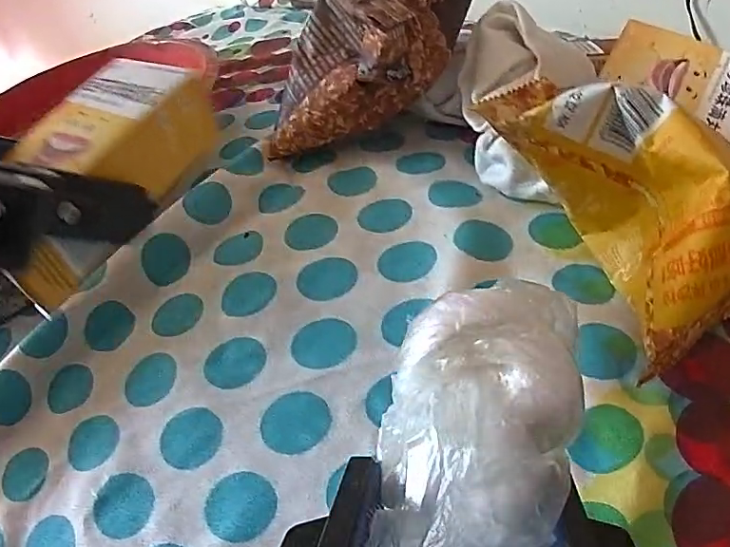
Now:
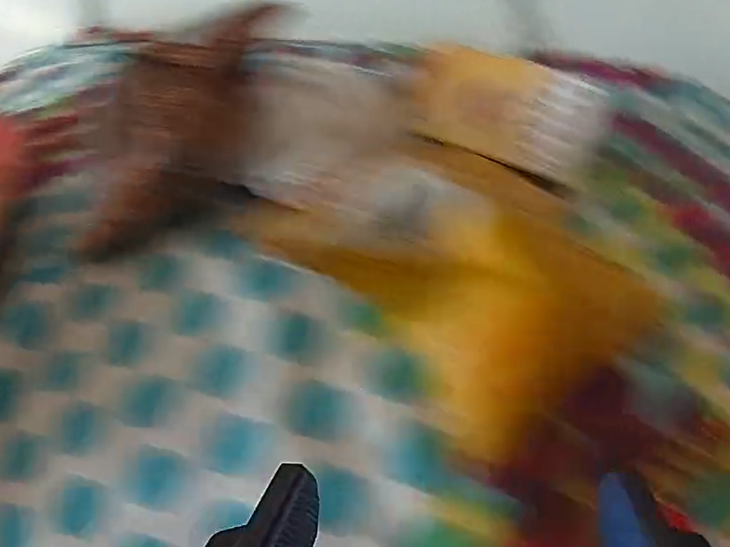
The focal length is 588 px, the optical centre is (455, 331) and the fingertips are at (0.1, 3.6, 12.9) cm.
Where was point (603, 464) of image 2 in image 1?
out of view
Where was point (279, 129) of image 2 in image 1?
[479, 62]
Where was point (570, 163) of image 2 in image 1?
out of view
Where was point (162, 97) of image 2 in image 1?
[364, 12]
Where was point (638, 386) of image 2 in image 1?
out of view
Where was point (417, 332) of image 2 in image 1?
[607, 239]
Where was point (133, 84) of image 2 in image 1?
[335, 1]
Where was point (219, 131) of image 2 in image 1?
[418, 57]
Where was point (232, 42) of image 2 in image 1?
out of view
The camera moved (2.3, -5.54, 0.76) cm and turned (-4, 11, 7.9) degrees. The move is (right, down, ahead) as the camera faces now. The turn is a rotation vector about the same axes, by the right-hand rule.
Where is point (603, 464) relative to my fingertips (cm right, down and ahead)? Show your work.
Same point in image 1: out of view, so can't triangulate
Estimated depth ≈ 20.1 cm
Right of the camera ≈ 5.3 cm
Down from the camera ≈ 4.7 cm
From the fingertips = (right, down, depth) - fingertips = (5.3, 4.7, 20.1) - (0.1, 3.6, 12.9) = (5.2, 1.1, 7.2) cm
Between the fingers? no
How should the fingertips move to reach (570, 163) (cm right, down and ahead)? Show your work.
Same point in image 1: out of view, so can't triangulate
Estimated depth ≈ 26.9 cm
Right of the camera ≈ 5.5 cm
Down from the camera ≈ -8.0 cm
From the fingertips = (right, down, depth) - fingertips = (5.5, -8.0, 26.9) - (0.1, 3.6, 12.9) = (5.4, -11.6, 14.0) cm
Between the fingers? no
